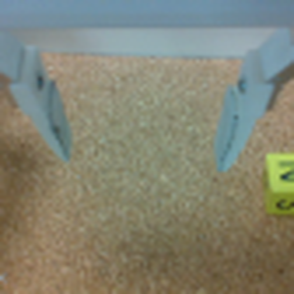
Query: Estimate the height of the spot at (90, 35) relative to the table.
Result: 1.8cm
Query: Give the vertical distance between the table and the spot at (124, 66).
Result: 0.0cm
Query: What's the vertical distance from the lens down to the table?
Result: 25.2cm
